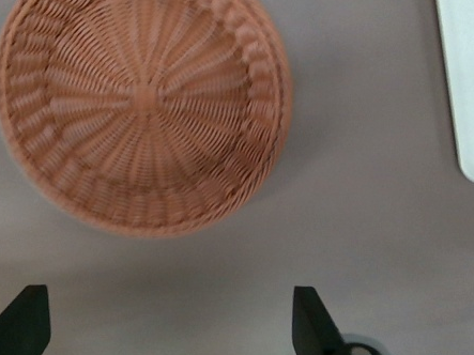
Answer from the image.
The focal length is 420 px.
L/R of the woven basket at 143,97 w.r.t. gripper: left
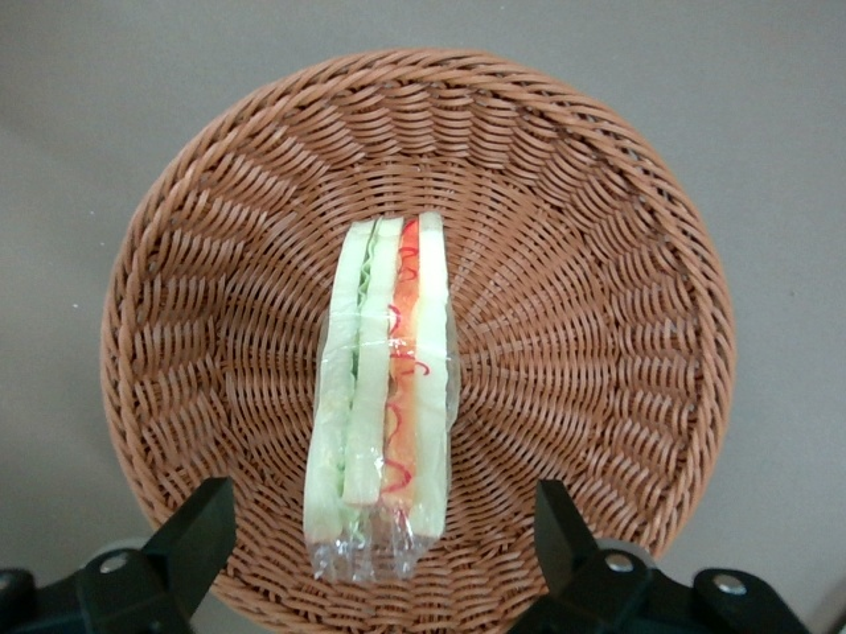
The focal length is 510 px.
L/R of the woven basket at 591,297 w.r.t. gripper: right
